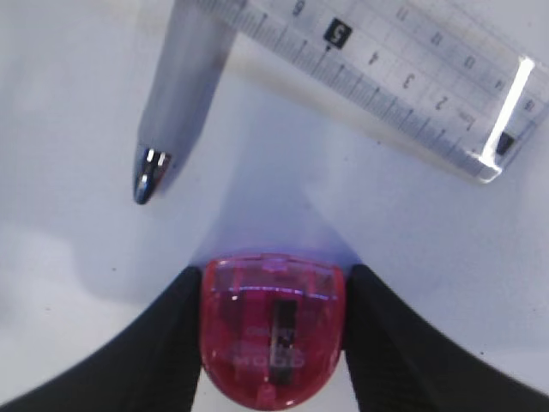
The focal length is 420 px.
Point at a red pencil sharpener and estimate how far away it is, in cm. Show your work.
Pixel: (270, 330)
Endpoints: (200, 332), (342, 332)
Size in pixels = 342 - 200 = 142 px
Physical size ~ 3.5 cm
Distance = focal length * physical size / size in pixels = 420 * 3.5 / 142 = 10.4 cm
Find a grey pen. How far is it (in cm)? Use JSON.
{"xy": [185, 77], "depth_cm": 9.5}
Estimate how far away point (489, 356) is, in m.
0.13
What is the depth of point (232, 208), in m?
0.11
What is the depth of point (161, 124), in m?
0.10
